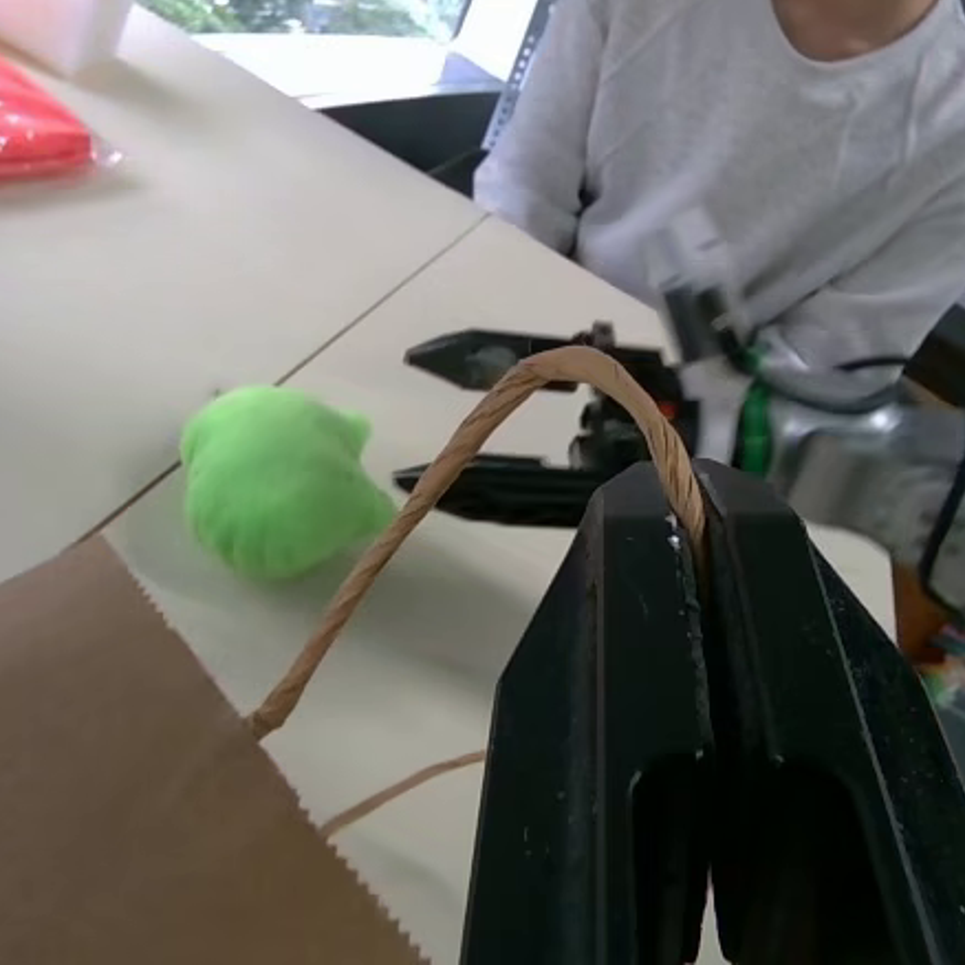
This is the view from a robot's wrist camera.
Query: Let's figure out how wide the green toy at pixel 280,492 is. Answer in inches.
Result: 2.8 in.
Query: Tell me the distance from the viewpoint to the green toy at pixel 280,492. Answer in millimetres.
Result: 334 mm.
